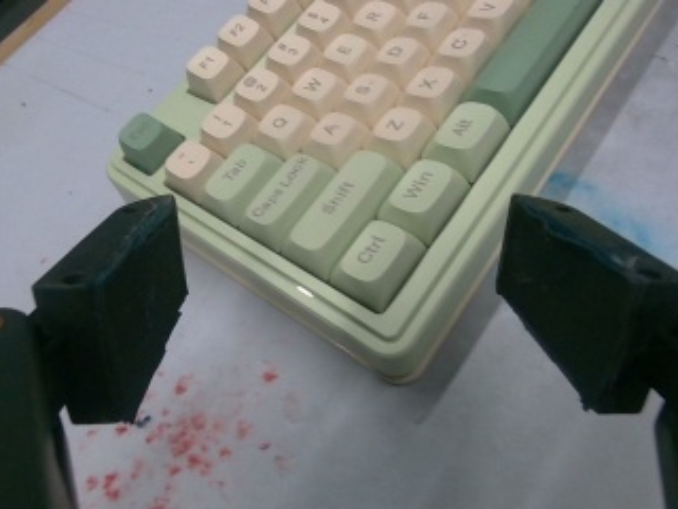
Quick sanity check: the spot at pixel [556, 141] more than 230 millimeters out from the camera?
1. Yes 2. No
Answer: 2.
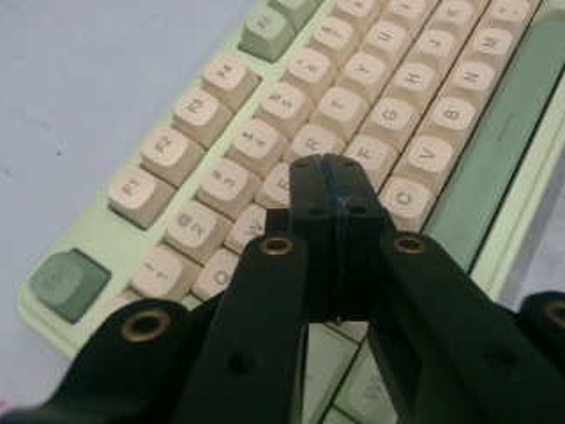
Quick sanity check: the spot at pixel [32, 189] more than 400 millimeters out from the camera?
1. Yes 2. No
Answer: 2.
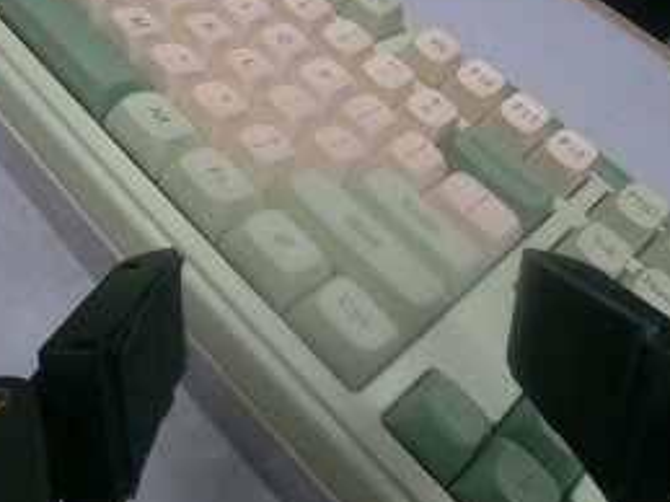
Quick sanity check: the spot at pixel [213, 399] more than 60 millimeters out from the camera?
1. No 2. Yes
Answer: 2.
